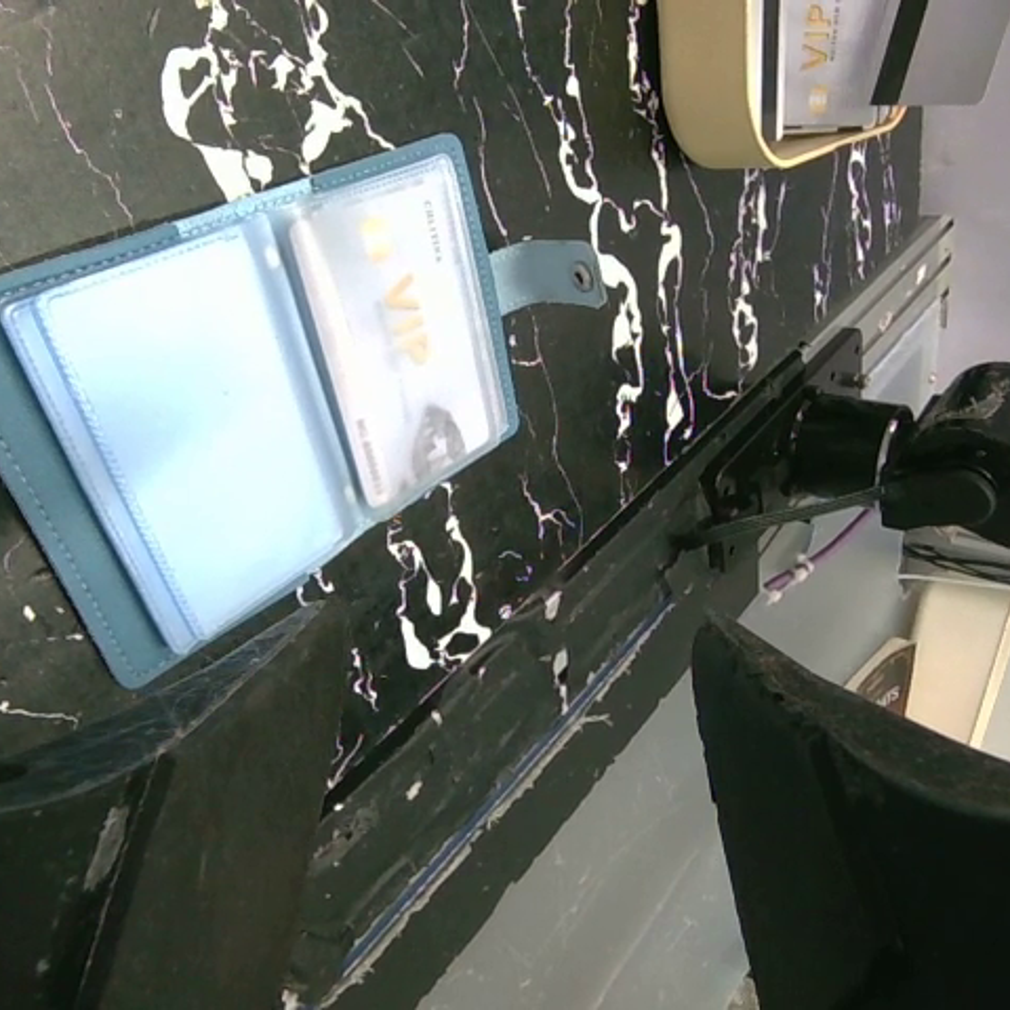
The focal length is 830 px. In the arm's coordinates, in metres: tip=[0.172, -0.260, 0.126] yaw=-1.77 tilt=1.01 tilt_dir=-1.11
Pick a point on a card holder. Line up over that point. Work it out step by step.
Card holder: pixel (200, 398)
Spot straight below the gripper: (207, 502)
Gap right in the picture ≈ 0.003 m
Gap up in the picture ≈ 0.027 m
Picture right, in the arm's axes = (cos(yaw), sin(yaw)) = (cos(-1.77), sin(-1.77)) = (-0.198, -0.980)
Picture up, in the arm's axes = (-sin(yaw), cos(yaw)) = (0.980, -0.198)
Move = gap right × picture right + gap up × picture up = 0.003 × (-0.198, -0.980) + 0.027 × (0.980, -0.198) = (0.026, -0.008) m
Goal = tip + move = (0.172, -0.260) + (0.026, -0.008) = (0.198, -0.268) m
Distance to move = √(0.026² + (-0.008)²) = 0.027 m
Already lined up (within 0.02 m)? 0.027 ≥ 0.02, so no
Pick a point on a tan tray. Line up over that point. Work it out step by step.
Tan tray: pixel (705, 36)
Spot straight below the gripper: (207, 502)
Gap right in the picture ≈ 0.202 m
Gap up in the picture ≈ 0.135 m
Picture right, in the arm's axes = (cos(yaw), sin(yaw)) = (cos(-1.77), sin(-1.77)) = (-0.198, -0.980)
Picture up, in the arm's axes = (-sin(yaw), cos(yaw)) = (0.980, -0.198)
Move = gap right × picture right + gap up × picture up = 0.202 × (-0.198, -0.980) + 0.135 × (0.980, -0.198) = (0.092, -0.225) m
Goal = tip + move = (0.172, -0.260) + (0.092, -0.225) = (0.264, -0.485) m
Distance to move = √(0.092² + (-0.225)²) = 0.243 m
Already lined up (within 0.02 m)? 0.243 ≥ 0.02, so no
